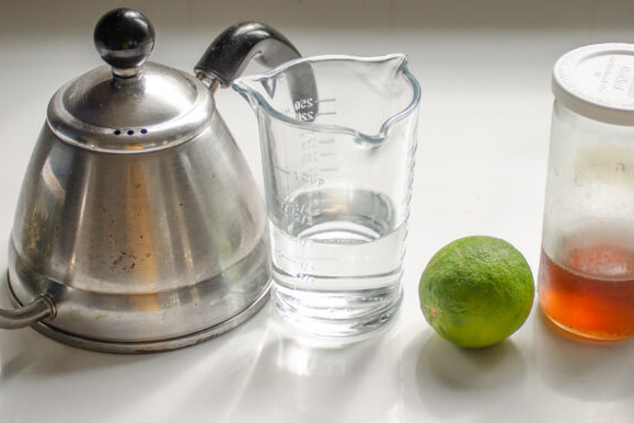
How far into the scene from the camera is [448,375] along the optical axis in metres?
0.75

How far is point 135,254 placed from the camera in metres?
0.74

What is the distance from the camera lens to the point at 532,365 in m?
0.76

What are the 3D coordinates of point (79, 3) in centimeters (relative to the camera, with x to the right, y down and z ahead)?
(-26, -23, 124)

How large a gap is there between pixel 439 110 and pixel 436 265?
1.10ft

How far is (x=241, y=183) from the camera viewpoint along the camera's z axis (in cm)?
78

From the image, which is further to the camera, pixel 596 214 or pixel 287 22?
pixel 287 22

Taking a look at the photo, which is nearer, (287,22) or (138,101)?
(138,101)

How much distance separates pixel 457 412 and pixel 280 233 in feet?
0.54

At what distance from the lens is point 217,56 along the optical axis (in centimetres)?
77

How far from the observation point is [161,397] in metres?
0.74

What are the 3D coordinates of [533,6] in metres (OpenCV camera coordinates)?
(0.24, -0.23, 1.24)

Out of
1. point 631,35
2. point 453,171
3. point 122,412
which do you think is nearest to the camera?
point 122,412

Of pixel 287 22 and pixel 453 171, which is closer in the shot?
pixel 453 171

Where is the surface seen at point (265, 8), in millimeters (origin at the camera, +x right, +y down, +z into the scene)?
(-56, -221, 1233)

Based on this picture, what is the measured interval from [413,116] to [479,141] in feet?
0.95

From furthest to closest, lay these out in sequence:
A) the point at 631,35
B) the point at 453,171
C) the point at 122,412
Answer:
the point at 631,35, the point at 453,171, the point at 122,412

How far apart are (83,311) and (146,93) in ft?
0.50

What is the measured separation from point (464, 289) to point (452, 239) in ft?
0.52

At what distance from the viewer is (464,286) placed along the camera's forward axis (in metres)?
0.73

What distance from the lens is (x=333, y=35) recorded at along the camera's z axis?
118cm

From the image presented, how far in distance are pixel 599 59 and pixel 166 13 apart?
61 centimetres

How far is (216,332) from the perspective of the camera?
2.58 ft
